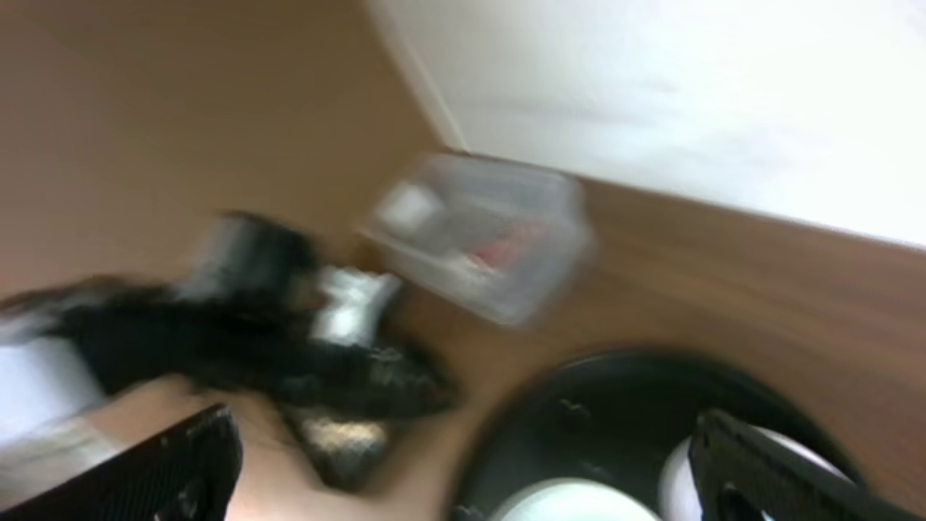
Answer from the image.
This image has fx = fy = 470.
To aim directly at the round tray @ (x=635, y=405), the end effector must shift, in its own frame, down.
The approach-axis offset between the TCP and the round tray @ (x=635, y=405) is 297 mm.
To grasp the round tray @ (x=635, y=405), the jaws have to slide right.
